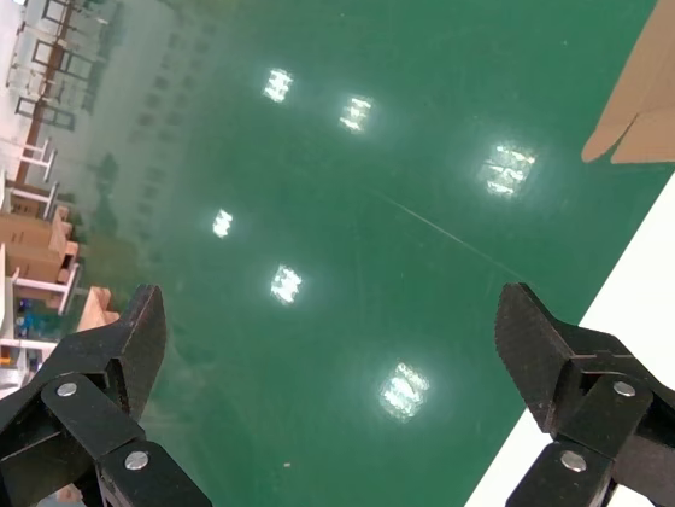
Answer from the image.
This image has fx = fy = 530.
From where the camera is, is point (506, 140) the more distant one compared to point (561, 363)? Return a boolean. -> true
From where the camera is, is point (29, 435) the more distant one compared to point (426, 283)? Return a boolean. -> false
From where the camera is, is point (634, 286) the more distant one compared to point (540, 194)? Return a boolean. -> false
From where this photo was taken, how far away is point (600, 229)? -> ~367 millimeters
